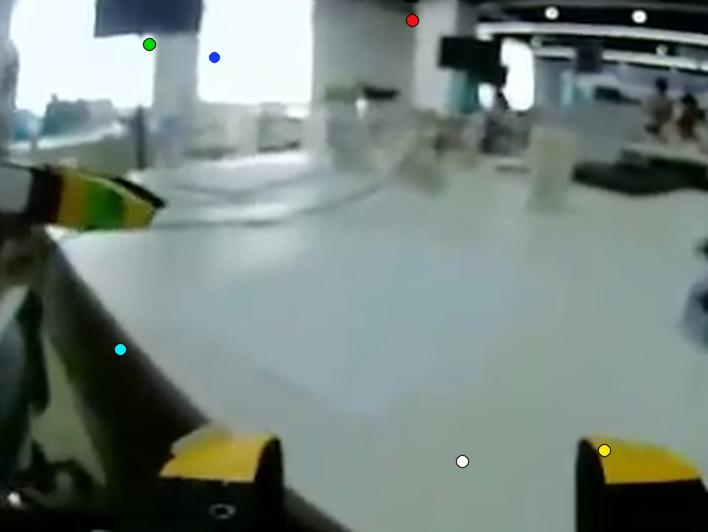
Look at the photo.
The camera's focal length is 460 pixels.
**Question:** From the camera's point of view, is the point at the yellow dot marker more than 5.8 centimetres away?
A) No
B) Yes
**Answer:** B) Yes

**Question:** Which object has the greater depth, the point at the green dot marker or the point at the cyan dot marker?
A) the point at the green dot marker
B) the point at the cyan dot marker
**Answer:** A) the point at the green dot marker

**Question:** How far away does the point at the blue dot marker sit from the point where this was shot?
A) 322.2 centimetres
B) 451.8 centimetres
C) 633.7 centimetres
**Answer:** B) 451.8 centimetres

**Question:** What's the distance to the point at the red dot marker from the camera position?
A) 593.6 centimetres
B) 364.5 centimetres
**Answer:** A) 593.6 centimetres

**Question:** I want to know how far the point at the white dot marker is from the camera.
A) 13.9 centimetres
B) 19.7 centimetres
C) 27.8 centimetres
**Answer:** B) 19.7 centimetres

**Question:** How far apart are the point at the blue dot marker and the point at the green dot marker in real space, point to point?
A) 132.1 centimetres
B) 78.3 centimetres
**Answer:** B) 78.3 centimetres

